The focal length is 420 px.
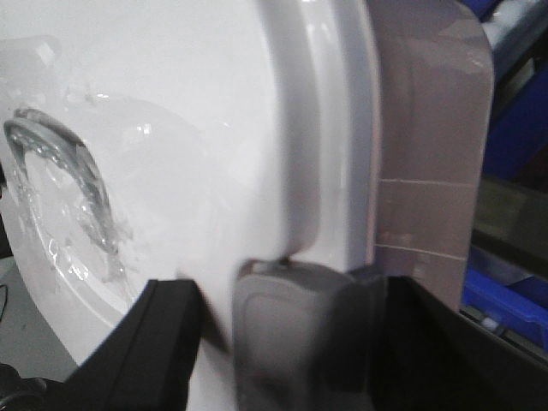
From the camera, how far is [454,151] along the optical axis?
9.9cm

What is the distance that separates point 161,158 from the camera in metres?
0.111

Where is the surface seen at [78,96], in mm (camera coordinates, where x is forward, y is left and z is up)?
(133, 61, 29)

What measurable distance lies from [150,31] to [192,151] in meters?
0.029

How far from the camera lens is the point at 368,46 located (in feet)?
0.246

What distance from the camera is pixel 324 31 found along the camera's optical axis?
7.3cm

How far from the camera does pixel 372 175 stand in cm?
8.3

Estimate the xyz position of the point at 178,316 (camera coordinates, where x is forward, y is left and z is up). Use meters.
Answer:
(0.091, 0.020, -0.027)

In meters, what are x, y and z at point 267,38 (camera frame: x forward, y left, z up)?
(0.073, 0.001, 0.026)

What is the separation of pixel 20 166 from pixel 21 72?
0.051 m

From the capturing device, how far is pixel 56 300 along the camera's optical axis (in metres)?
0.248

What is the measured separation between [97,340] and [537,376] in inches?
7.79

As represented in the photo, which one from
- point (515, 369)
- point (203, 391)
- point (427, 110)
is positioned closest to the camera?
point (515, 369)

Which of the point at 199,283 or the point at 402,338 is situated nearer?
the point at 402,338

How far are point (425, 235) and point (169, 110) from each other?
0.069m

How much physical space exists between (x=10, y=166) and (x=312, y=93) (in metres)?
0.192

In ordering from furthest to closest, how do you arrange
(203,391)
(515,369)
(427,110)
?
1. (203,391)
2. (427,110)
3. (515,369)

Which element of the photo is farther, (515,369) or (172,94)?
(172,94)

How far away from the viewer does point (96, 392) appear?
67 millimetres

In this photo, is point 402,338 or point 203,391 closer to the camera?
point 402,338

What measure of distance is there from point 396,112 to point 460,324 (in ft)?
0.147

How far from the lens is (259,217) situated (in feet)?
0.287

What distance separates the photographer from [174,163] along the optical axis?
0.107 metres
